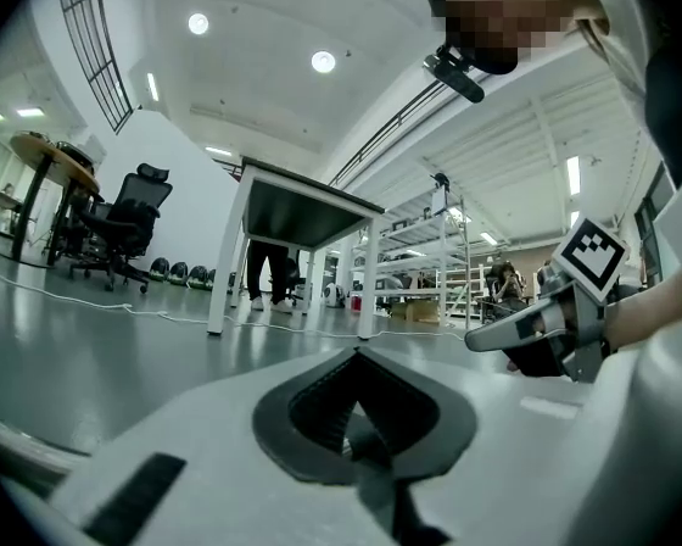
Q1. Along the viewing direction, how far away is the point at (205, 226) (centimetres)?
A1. Estimated at 311 cm.

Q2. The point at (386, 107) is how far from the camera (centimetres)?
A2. Roughly 359 cm from the viewpoint.

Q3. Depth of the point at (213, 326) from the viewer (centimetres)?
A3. I'd say 61 cm.

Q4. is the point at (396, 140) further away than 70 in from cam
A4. yes

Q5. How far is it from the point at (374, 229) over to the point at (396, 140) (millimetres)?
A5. Straight line: 2385 mm.

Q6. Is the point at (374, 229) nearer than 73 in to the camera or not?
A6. yes

